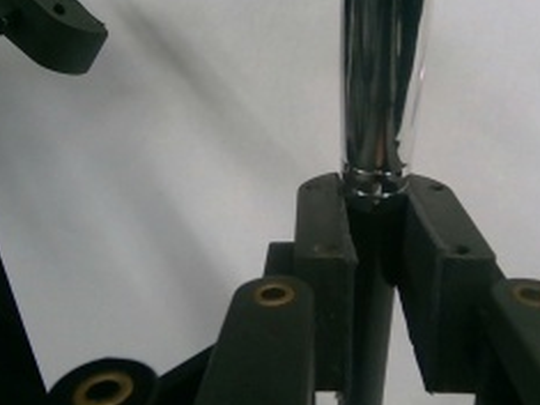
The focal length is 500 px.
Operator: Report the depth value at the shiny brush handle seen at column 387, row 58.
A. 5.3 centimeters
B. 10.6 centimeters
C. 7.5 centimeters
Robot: C
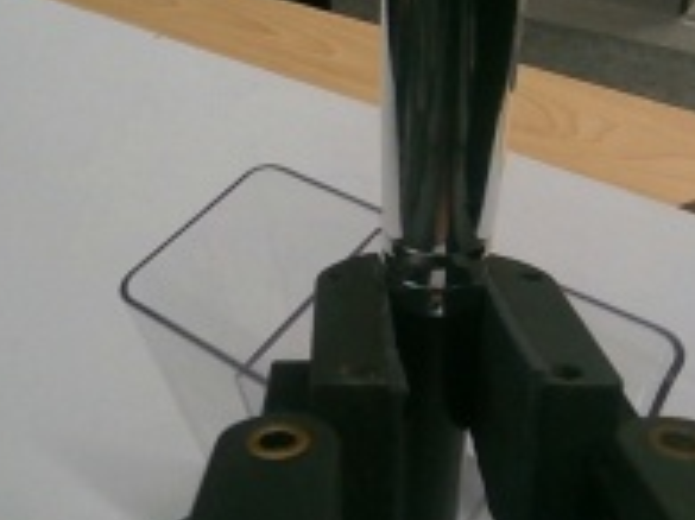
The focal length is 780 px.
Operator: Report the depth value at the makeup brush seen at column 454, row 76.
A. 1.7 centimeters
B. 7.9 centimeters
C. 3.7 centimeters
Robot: B
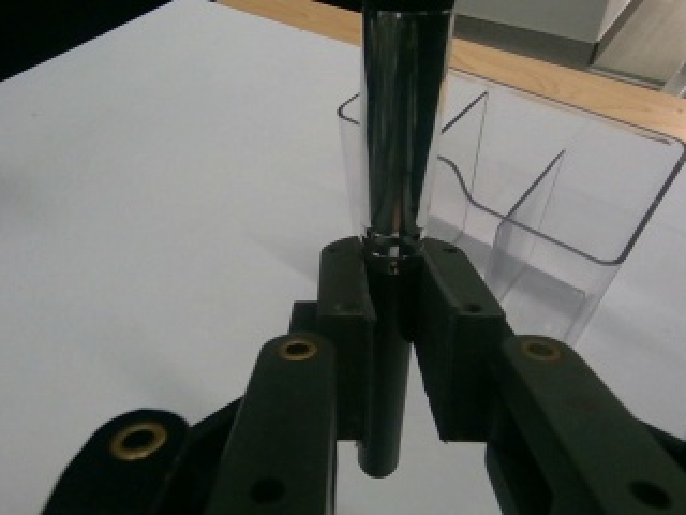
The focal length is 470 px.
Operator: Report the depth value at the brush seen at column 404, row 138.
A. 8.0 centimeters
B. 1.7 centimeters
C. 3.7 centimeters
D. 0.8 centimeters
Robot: A
